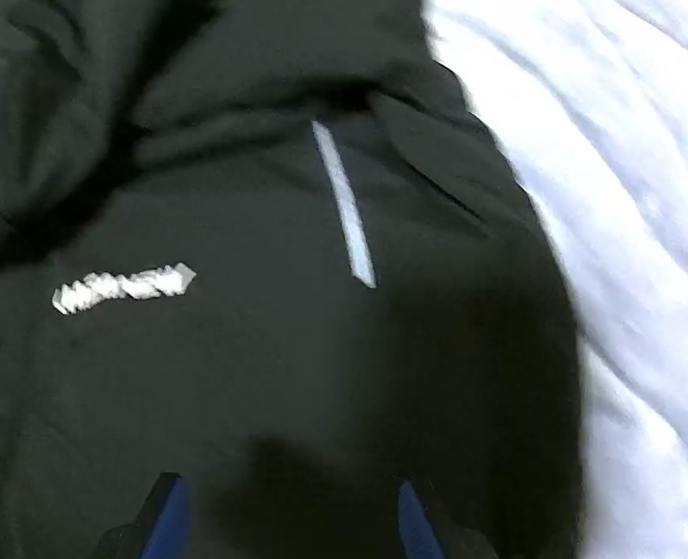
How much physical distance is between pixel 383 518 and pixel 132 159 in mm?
191

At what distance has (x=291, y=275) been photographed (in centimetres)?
18.4

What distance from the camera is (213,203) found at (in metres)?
0.199

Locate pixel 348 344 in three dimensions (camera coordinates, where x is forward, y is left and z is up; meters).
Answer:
(0.173, -0.002, -0.023)

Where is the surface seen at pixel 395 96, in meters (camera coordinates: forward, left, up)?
(0.202, -0.023, 0.080)

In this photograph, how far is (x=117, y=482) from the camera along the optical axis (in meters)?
0.168

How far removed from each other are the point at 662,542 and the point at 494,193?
0.157m

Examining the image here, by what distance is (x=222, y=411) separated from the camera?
17.1 centimetres

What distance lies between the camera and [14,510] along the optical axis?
0.171 meters

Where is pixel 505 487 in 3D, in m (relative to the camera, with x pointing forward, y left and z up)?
(0.150, -0.058, -0.069)

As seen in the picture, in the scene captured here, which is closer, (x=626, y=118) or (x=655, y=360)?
(x=655, y=360)

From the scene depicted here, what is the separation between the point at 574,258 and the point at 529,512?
0.324 feet

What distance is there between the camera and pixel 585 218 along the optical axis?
18.1cm

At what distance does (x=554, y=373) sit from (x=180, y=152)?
0.596 feet

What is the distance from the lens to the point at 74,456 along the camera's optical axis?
174mm

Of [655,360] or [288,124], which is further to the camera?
[288,124]

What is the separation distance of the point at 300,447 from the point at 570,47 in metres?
0.233

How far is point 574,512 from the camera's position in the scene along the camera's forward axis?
0.144 m

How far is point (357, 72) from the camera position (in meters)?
0.198

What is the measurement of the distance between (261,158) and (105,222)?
0.079 m
